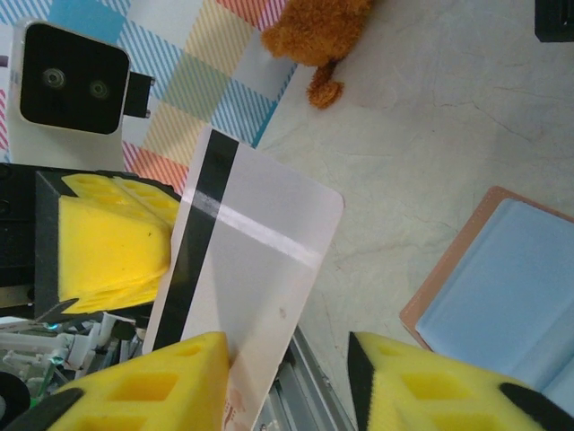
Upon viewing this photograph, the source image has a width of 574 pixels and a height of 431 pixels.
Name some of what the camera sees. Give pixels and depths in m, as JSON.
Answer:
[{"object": "card holder", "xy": [502, 287], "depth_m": 0.181}]

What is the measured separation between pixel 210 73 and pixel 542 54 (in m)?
0.478

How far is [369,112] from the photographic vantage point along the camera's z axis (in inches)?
13.87

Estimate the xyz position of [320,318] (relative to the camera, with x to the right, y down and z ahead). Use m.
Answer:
(0.033, 0.090, 0.312)

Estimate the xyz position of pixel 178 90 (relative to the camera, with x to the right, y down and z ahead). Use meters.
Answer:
(-0.171, -0.208, 0.576)

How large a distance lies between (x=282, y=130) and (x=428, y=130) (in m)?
0.278

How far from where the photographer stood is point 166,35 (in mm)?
537

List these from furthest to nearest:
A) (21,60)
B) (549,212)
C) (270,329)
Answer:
(549,212), (21,60), (270,329)

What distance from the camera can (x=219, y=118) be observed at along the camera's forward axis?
2.023 feet

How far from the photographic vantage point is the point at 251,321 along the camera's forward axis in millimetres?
88

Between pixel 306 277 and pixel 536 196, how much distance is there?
0.593ft

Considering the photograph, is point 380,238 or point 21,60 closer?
point 21,60

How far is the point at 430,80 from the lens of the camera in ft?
0.964

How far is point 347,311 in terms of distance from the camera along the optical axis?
0.288 meters

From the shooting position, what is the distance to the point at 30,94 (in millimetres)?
147

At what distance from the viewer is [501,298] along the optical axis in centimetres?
17.9

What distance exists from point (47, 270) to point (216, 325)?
6.9cm
